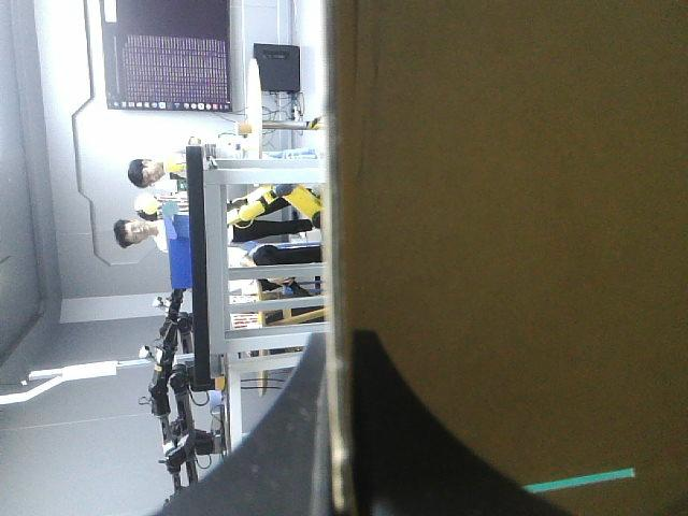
Question: Range to the point at [300, 82]?
a) 4.82 m b) 22.76 m c) 2.22 m d) 10.47 m
Answer: a) 4.82 m

Question: How distant is the point at [243, 461] from the point at [127, 145]?
a) 9.65 m b) 2.79 m c) 5.19 m d) 17.93 m
Answer: c) 5.19 m

Question: What depth does the camera see the point at [224, 483] at?
a) 0.07 m b) 0.11 m
Answer: a) 0.07 m

Question: From where this photo was taken, how far away is the point at [243, 461]?
a) 0.04 m b) 0.07 m
Answer: b) 0.07 m

Question: Give me the range from the camera to the point at [127, 145].
a) 4.83 m b) 8.03 m c) 22.17 m d) 13.34 m
Answer: a) 4.83 m

Question: How far off is the point at [73, 304] from whoever took this picture?
a) 4.88 m b) 1.17 m c) 2.39 m
Answer: a) 4.88 m

Question: How much distance separates the camera from the point at [243, 341]?
a) 0.43 m b) 1.19 m c) 1.97 m d) 0.72 m
Answer: b) 1.19 m

Question: If I'm looking through this camera, how far away is the point at [18, 453]?
a) 0.70 m b) 0.32 m c) 3.24 m d) 1.50 m
Answer: c) 3.24 m

